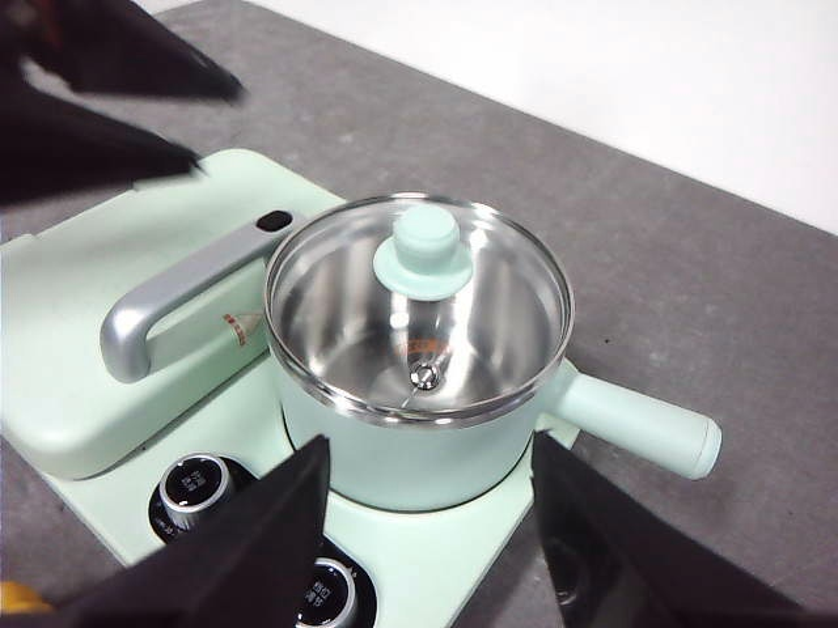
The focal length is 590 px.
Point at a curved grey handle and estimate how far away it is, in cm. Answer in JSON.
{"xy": [126, 326], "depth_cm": 30.4}
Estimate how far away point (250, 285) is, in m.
0.368
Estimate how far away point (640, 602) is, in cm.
7.3
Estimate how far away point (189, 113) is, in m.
0.699
